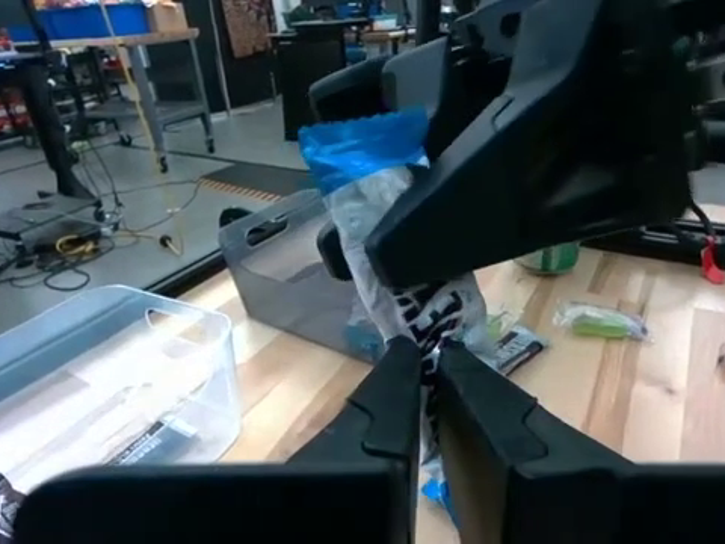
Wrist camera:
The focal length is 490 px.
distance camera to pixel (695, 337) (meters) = 0.37
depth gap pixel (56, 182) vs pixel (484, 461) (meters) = 3.09
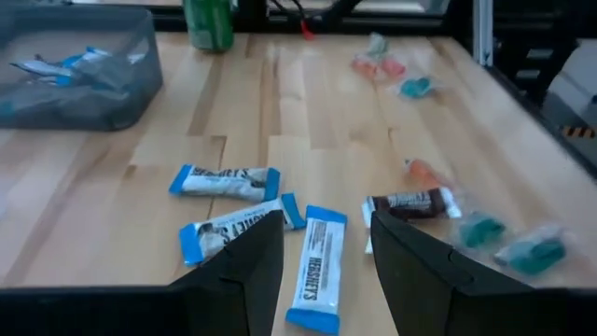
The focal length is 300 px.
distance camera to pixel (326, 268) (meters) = 0.21
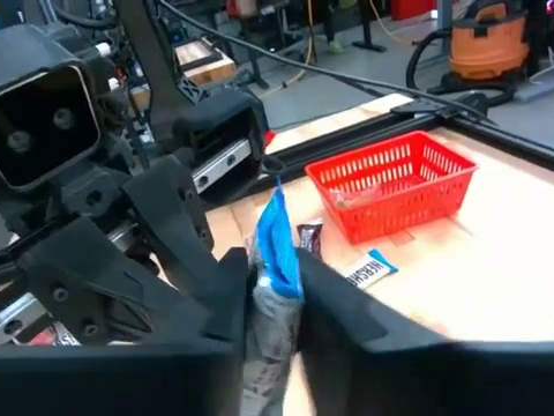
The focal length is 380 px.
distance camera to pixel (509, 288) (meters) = 0.33
